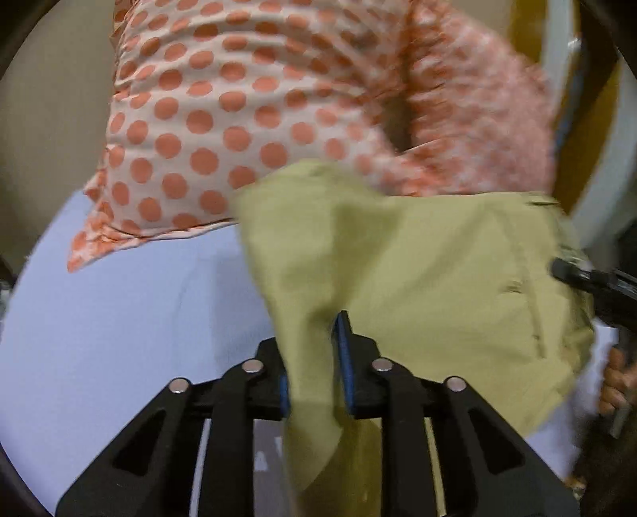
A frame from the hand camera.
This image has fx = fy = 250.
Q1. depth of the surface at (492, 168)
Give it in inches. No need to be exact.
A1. Looks like 12 in.

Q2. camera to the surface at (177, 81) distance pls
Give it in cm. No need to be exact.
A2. It's 18 cm away.

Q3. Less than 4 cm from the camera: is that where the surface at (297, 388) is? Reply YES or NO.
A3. NO.

